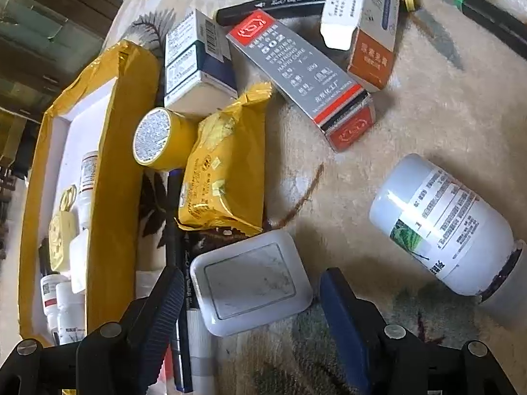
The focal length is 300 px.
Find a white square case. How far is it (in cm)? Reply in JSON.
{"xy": [250, 281], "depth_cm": 12.3}
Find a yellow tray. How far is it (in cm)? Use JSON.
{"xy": [119, 157], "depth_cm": 20.2}
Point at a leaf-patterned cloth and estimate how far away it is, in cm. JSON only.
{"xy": [473, 118], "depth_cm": 10.5}
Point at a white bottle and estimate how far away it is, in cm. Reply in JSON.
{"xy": [458, 235], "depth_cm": 7.9}
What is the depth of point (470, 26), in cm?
10.7
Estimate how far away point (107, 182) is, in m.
0.19
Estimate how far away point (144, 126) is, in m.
0.19
